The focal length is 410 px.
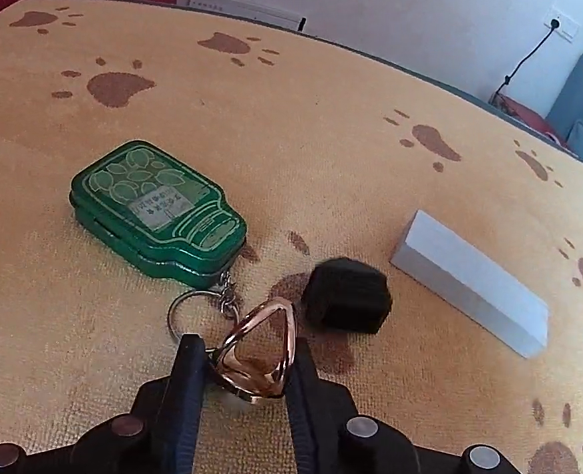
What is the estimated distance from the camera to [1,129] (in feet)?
0.543

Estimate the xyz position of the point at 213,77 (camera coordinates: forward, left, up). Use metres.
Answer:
(0.253, 0.049, 0.106)

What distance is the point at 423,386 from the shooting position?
14.9 centimetres

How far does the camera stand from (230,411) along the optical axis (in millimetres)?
120

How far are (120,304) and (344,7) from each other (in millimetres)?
1427

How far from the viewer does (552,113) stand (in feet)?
4.759

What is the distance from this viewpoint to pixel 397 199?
8.75 inches

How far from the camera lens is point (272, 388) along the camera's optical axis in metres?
0.117

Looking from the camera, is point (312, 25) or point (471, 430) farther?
point (312, 25)

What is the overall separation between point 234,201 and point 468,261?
11.3 cm

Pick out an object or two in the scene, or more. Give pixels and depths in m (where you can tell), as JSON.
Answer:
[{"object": "grey-white block", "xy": [471, 282], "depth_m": 0.176}, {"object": "small black block", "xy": [346, 295], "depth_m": 0.142}, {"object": "rose-gold ring-shaped clip", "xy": [256, 353]}, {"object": "green tin", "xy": [157, 212], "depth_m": 0.138}, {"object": "key ring", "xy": [193, 313]}]

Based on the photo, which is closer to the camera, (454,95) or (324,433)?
(324,433)

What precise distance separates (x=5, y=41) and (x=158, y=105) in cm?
15.4

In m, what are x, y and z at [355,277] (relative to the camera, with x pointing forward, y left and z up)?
(0.149, -0.023, -0.015)

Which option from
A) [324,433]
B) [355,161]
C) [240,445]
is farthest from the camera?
[355,161]

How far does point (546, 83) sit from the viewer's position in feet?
4.548

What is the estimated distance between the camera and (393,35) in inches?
52.21

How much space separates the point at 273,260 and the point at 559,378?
0.541 ft
